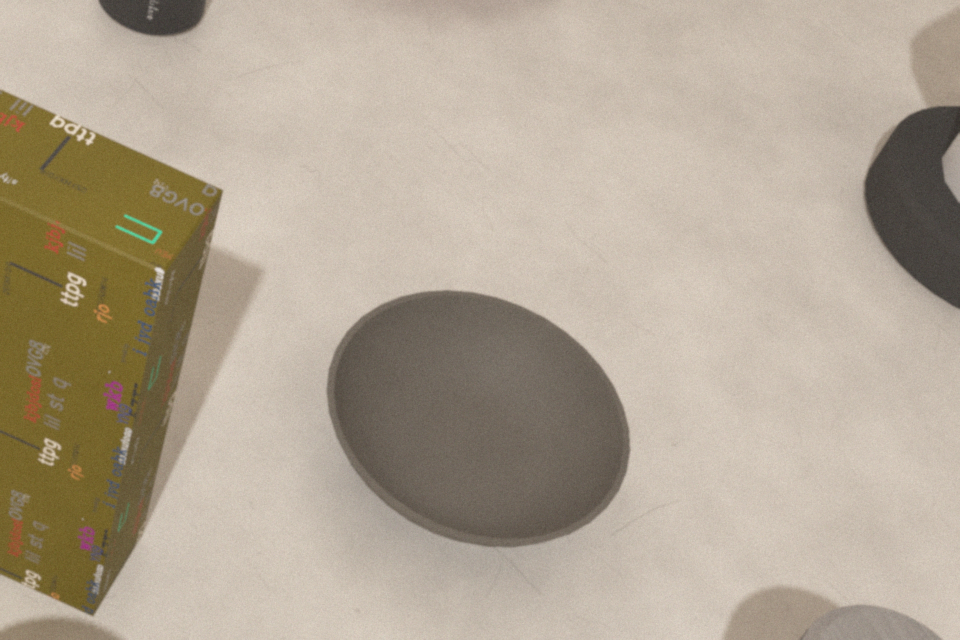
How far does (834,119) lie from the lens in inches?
34.95

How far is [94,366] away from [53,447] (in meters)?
0.048

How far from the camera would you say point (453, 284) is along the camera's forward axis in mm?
718

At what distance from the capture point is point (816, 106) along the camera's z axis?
891 mm

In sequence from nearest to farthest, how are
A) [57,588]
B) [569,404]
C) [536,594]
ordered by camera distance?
1. [57,588]
2. [536,594]
3. [569,404]

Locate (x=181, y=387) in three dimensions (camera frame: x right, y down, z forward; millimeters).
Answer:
(-121, 27, 636)

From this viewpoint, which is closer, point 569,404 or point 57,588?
point 57,588

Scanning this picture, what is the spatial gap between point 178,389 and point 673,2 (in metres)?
0.425

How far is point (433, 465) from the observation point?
64.2cm

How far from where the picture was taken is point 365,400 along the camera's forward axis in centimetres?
64.4

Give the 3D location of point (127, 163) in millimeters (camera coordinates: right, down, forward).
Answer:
(-101, -45, 448)

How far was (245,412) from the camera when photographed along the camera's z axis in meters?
0.638

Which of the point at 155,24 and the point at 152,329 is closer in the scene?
the point at 152,329

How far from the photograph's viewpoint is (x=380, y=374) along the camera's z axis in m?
0.655

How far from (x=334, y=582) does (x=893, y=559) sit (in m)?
0.253

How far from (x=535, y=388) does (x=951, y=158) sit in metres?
0.289

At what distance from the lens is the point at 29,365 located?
1.548ft
